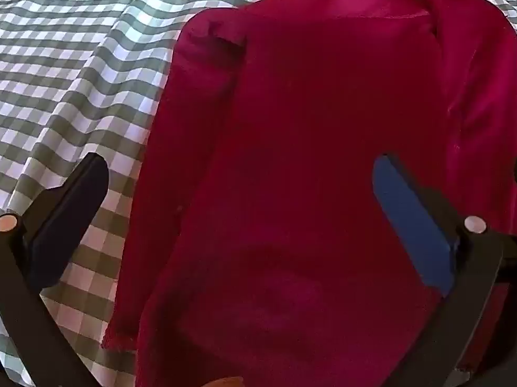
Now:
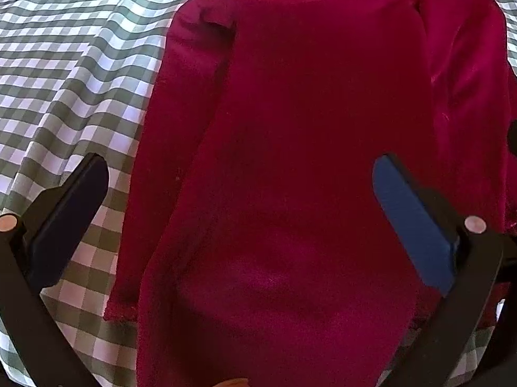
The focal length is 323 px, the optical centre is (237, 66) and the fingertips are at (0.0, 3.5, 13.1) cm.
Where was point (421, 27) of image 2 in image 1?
[438, 53]
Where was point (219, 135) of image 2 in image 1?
[227, 163]
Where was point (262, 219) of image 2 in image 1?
[269, 256]
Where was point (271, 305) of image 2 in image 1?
[274, 342]
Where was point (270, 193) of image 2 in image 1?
[277, 228]
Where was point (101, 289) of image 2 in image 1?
[100, 316]
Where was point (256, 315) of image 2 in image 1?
[256, 355]
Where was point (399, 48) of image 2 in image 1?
[416, 75]
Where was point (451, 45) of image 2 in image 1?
[466, 72]
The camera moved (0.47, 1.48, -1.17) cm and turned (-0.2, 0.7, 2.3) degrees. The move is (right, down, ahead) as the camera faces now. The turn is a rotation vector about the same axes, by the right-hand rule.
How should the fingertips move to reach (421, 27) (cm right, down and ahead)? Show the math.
Same point in image 1: (438, 53)
Lens distortion: too large to triangulate
Depth ≈ 23.7 cm
Right of the camera ≈ 15.4 cm
Down from the camera ≈ -3.3 cm
Offset = (right, down, depth) − fingertips = (15.4, -3.3, 23.7) − (0.0, 3.5, 13.1) = (15.4, -6.8, 10.6) cm
Between the fingers? no
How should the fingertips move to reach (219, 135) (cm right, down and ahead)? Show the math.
Same point in image 1: (227, 163)
Lens distortion: too large to triangulate
Depth ≈ 19.3 cm
Right of the camera = (x − centre x) × depth / focal length = (219 − 237) × 19.3 / 323 = -1.1 cm
Down from the camera = (y − centre y) × depth / focal length = (135 − 66) × 19.3 / 323 = 4.1 cm
Offset = (right, down, depth) − fingertips = (-1.1, 4.1, 19.3) − (0.0, 3.5, 13.1) = (-1.1, 0.6, 6.2) cm
Between the fingers? no
